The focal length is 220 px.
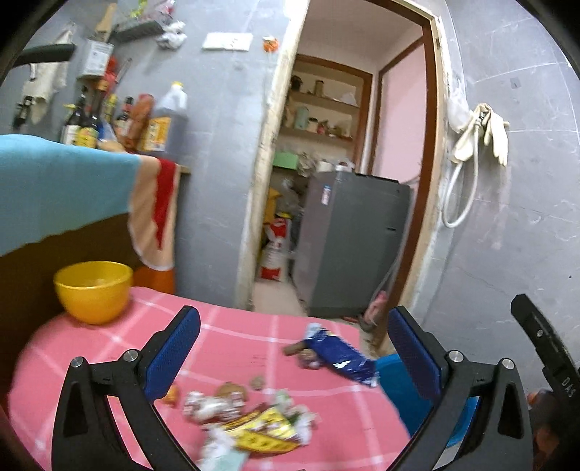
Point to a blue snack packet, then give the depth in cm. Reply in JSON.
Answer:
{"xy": [339, 357], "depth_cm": 25.9}

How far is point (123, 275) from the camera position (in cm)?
29.0

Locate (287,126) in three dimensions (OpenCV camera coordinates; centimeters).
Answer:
(-3.5, -104.3, 176.8)

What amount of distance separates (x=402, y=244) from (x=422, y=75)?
46.20 inches

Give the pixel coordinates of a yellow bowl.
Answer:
[94, 290]

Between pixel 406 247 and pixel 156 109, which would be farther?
pixel 406 247

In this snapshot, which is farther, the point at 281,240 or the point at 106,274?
the point at 281,240

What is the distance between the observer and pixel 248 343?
0.301 metres

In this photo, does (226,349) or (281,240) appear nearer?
(226,349)

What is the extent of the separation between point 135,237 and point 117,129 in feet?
1.432

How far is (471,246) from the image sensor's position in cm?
67.4

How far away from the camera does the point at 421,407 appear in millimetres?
370

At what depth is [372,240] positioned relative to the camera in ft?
3.866

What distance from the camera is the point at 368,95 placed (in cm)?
168.8

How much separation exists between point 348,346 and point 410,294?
0.755m

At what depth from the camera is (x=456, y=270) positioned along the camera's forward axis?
74.0 cm

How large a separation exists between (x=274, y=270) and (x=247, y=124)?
1200 millimetres

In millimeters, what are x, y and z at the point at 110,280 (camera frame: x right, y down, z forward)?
(-315, 63, 288)

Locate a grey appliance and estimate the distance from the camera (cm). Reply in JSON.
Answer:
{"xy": [355, 242], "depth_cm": 116.4}

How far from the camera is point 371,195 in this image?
1.112 metres

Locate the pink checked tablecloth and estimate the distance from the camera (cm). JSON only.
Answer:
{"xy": [231, 344], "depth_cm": 29.0}
